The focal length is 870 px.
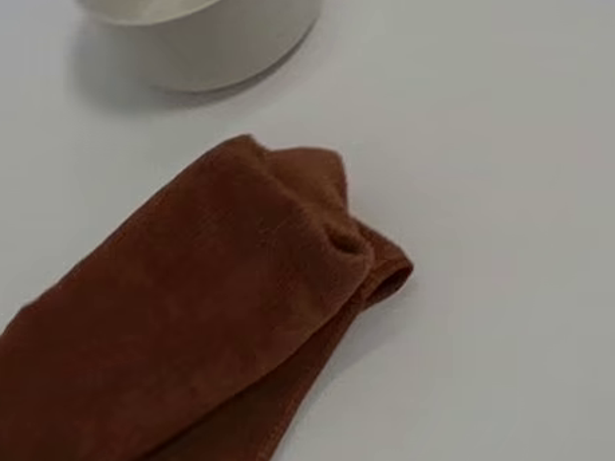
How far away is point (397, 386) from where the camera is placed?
0.989 ft

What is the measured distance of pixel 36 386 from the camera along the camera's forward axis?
11.67 inches

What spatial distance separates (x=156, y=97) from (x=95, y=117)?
3.3 centimetres

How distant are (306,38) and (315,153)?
106 mm

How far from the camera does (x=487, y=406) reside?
0.287 meters

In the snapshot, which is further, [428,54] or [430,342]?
[428,54]

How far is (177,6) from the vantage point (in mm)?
435

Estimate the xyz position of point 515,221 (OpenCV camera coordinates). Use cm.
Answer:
(7.5, -0.2, 32.3)

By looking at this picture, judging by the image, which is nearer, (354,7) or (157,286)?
(157,286)

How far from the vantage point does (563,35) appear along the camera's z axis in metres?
0.364

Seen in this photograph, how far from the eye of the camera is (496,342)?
0.982 feet

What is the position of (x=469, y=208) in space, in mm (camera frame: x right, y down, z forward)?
(60, -8, 332)

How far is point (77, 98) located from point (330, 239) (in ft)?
0.677

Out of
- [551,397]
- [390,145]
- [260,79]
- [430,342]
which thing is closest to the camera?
[551,397]

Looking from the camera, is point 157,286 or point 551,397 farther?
point 157,286

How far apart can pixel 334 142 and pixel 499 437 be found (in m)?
0.147

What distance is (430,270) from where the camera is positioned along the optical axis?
0.323 meters

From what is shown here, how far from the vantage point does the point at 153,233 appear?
32.0 cm

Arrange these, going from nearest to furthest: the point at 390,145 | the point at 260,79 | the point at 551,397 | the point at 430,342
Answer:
the point at 551,397 < the point at 430,342 < the point at 390,145 < the point at 260,79

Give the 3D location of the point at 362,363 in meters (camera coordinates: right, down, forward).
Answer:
(0.019, 0.048, 0.310)

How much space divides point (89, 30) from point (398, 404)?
0.918ft

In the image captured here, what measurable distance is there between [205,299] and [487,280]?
100 mm

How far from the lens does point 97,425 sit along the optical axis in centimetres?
28.4
